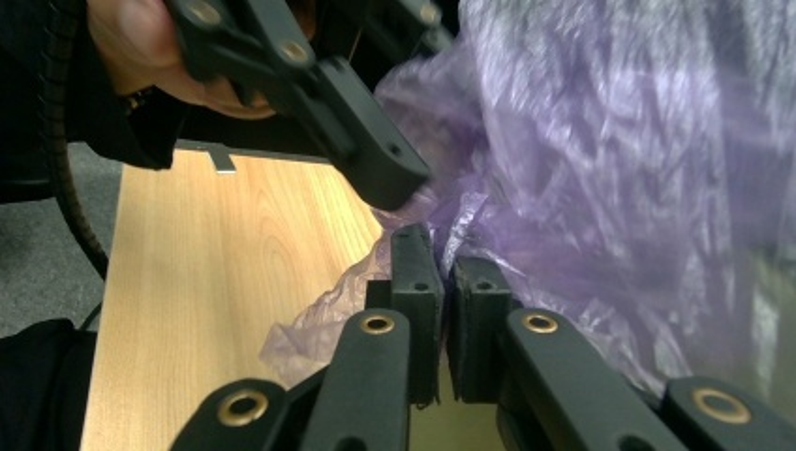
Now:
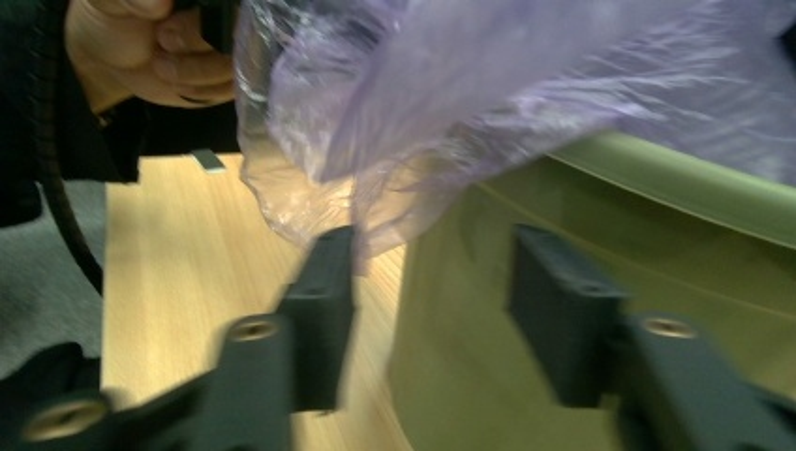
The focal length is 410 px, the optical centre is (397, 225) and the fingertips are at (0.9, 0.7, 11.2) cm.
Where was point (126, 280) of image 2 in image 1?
[127, 276]
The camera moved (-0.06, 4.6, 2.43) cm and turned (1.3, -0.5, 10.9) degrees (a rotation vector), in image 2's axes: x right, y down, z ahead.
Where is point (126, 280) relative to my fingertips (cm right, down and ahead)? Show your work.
In image 1: (127, 276)
Lens distortion: small
With the camera's turn undone = (127, 276) rotated by (-1.3, 0.5, -10.9) degrees = (146, 335)
Shift in y = 335 − 280 = 55 px
Pixels from centre = 335 − 225 = 110 px
Depth = (focal length × move down − pixels from centre × move ahead) ÷ shift = (410 × 4.6 − 110 × 2.43) ÷ 55 = (1886 − 267.3) ÷ 55 = 1618.7 ÷ 55 = 29.4 cm
Right of the camera ≈ -19.6 cm
Down from the camera ≈ 4.0 cm
Offset = (right, down, depth) − fingertips = (-19.6, 4.0, 29.4) − (0.9, 0.7, 11.2) = (-20.5, 3.3, 18.2) cm
Between the fingers? no
